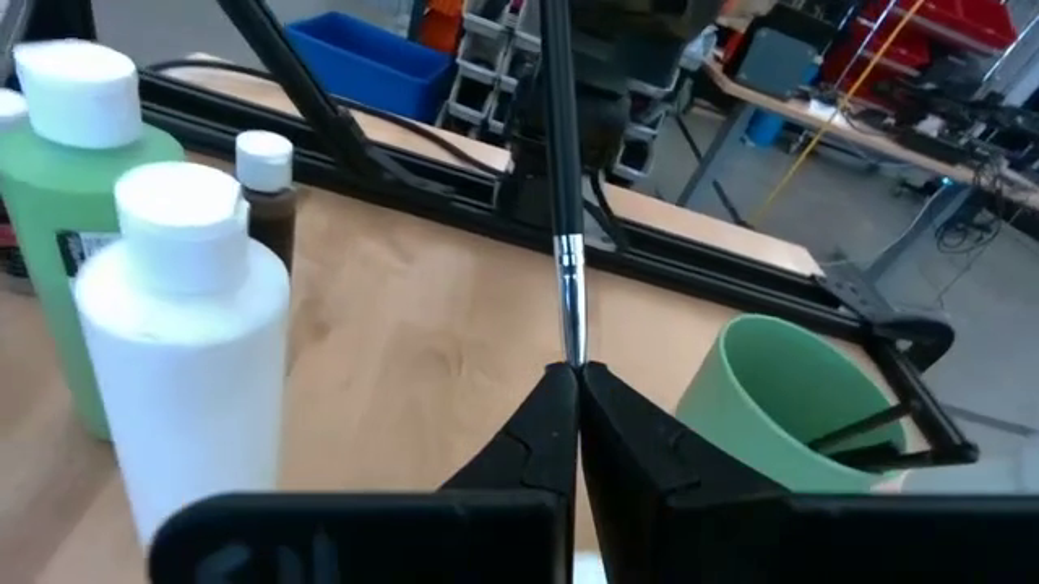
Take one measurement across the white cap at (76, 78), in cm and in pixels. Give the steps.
True span ≈ 3.2 cm
Opposite edges: (72, 39), (84, 147)
Span in pixels = √((84 - 72)² + (147 - 39)²) = 109 px
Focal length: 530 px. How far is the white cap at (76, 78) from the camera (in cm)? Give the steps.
Distance from the camera = focal length × true span / span in pixels = 530 × 3.2 / 109 = 15.6 cm
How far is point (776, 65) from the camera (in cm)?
175.6
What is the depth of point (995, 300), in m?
3.114
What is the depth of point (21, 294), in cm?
27.0
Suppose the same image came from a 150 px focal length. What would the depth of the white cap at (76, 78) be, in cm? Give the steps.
Distance from the camera = focal length × true span / span in pixels = 150 × 3.2 / 109 = 4.4 cm
